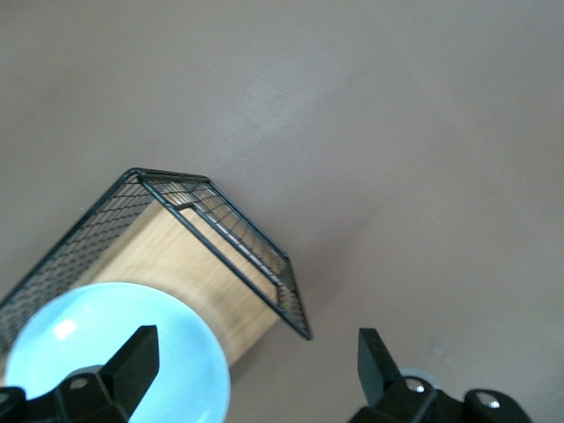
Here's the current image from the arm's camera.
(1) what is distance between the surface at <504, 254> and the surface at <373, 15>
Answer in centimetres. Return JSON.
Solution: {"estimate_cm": 37.7}
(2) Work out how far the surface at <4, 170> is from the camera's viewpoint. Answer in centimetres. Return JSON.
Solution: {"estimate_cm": 43.6}
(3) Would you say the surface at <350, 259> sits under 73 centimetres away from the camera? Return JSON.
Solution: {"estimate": true}
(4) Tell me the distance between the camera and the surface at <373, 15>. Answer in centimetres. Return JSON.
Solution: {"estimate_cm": 44.0}
